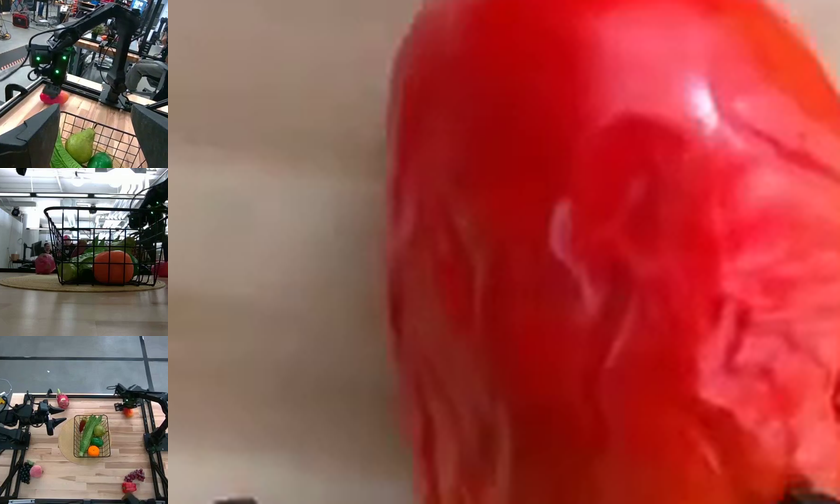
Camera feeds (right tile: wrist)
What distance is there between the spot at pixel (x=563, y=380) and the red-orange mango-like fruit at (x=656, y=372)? 0.9 centimetres
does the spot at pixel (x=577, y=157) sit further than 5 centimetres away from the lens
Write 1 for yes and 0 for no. 1
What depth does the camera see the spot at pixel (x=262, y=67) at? 15.0 centimetres
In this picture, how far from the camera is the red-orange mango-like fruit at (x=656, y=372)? 10.3 centimetres
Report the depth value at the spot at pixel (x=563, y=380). 10.5 centimetres
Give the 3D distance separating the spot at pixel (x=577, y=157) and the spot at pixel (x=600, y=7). 1.5 centimetres
